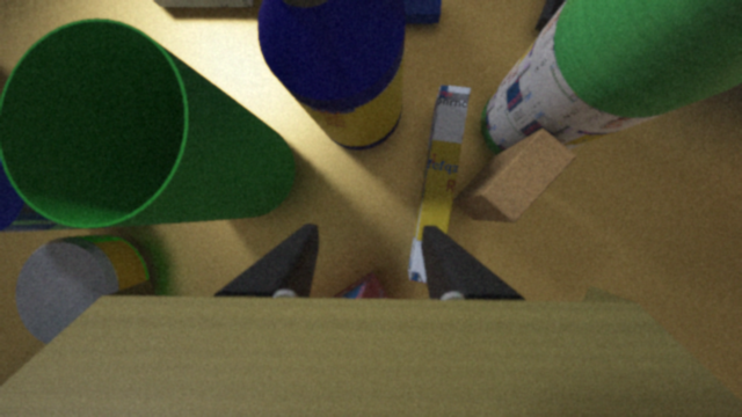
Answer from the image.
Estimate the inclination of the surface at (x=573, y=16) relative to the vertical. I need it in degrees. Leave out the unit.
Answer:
0
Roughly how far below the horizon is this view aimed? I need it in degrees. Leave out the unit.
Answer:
85
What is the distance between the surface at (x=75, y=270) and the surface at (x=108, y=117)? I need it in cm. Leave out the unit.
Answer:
13.1
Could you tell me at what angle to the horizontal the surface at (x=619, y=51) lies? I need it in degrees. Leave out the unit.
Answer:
62
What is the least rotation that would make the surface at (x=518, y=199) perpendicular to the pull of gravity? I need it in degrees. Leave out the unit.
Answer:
0
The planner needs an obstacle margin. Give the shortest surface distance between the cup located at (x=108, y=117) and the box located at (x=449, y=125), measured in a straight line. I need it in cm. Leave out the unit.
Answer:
10.1
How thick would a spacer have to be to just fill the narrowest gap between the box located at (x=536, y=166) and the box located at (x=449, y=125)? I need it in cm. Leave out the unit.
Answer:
0.6
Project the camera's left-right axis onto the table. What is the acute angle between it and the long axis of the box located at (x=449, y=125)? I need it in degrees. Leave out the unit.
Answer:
81
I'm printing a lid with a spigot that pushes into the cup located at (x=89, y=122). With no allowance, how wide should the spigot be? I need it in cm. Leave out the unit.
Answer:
8.2
